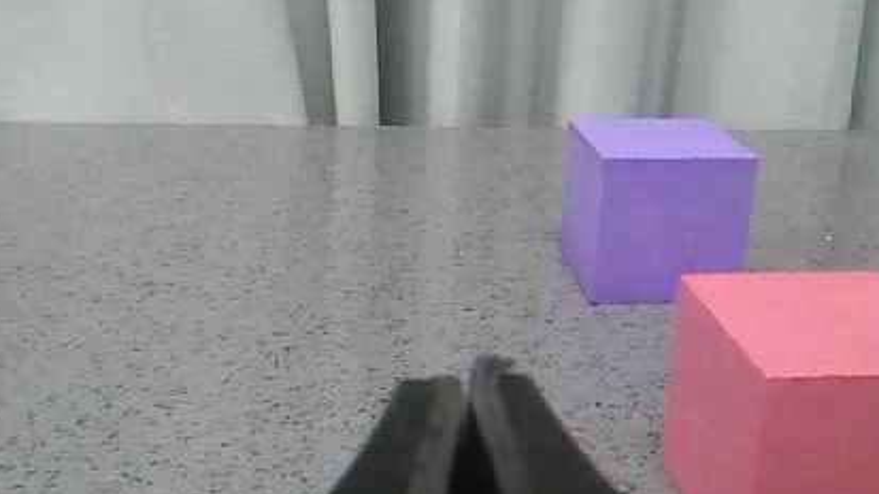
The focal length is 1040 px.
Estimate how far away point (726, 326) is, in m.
0.25
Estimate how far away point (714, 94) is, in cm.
68.9
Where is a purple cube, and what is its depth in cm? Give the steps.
Position in the image: (656, 186)
Edge pixels: (565, 208), (750, 213)
Apparent size = sqrt((750 - 565)**2 + (213 - 208)**2) = 185 px
Physical size ~ 7.6 cm
Distance from the camera = focal length * physical size / apparent size = 1040 * 7.6 / 185 = 42.7 cm
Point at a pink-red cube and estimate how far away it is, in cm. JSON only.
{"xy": [835, 424], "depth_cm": 23.6}
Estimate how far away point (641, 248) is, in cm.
40.0
